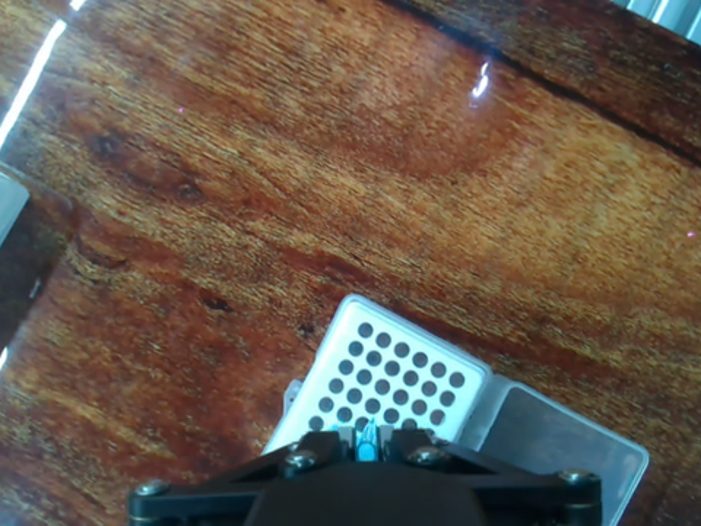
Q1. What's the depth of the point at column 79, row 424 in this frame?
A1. Roughly 39.8 cm.

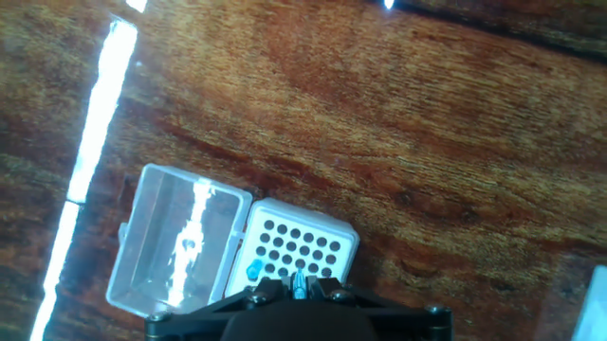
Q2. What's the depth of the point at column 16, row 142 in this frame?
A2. Roughly 38.6 cm.

